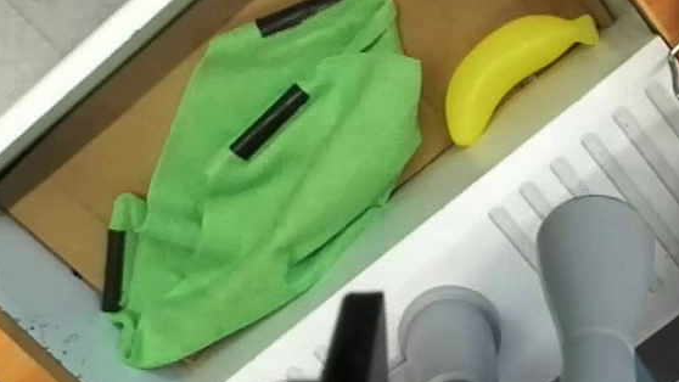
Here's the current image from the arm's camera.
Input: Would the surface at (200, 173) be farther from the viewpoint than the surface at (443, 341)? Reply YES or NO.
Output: YES.
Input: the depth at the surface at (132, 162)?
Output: 52.7 centimetres.
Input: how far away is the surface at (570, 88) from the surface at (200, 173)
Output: 21.4 centimetres.
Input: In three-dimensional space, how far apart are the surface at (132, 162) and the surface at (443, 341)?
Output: 22.3 centimetres.
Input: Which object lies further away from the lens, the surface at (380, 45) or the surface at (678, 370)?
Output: The surface at (380, 45).
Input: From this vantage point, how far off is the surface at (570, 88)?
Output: 43.4 centimetres.
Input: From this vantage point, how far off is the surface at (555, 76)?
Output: 47.6 centimetres.
